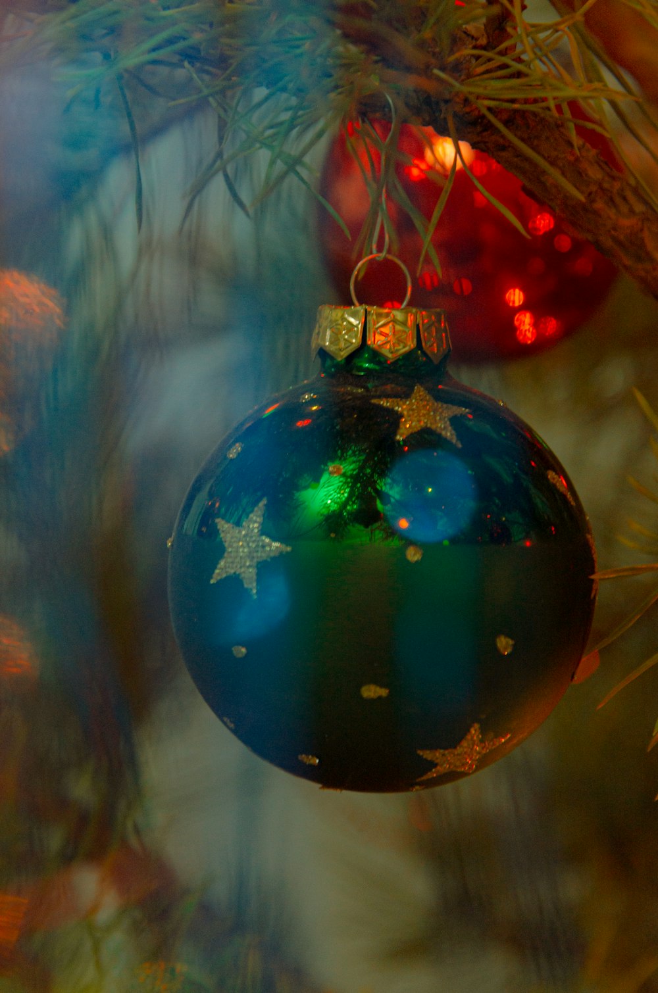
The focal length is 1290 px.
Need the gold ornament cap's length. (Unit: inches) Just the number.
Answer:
0.8
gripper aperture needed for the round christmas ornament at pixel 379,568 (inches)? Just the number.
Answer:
2.5
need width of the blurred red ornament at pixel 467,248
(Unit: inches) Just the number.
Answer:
2.5
